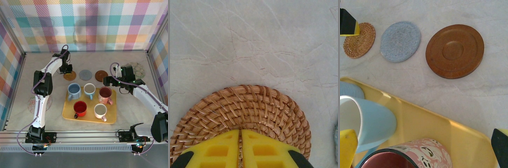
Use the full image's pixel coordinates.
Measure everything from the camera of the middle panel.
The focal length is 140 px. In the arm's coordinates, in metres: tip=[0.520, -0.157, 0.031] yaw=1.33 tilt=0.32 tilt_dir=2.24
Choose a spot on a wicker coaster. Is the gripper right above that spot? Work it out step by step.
Wicker coaster: at (244, 108)
Going straight down, the gripper lands at: (238, 132)
Gap right in the picture ≈ 0.002 m
Gap up in the picture ≈ 0.020 m
Picture right, in the arm's axes = (cos(yaw), sin(yaw)) = (cos(1.33), sin(1.33)) = (0.238, 0.971)
Picture up, in the arm's axes = (-sin(yaw), cos(yaw)) = (-0.971, 0.238)
Move = gap right × picture right + gap up × picture up = 0.002 × (0.238, 0.971) + 0.020 × (-0.971, 0.238) = (-0.019, 0.007) m
New position = tip + move = (0.520, -0.157) + (-0.019, 0.007) = (0.501, -0.150) m
Distance to move = √((-0.019)² + 0.007²) = 0.02025 m
Lined up (within 0.02 m)? 0.02025 ≥ 0.02, so no
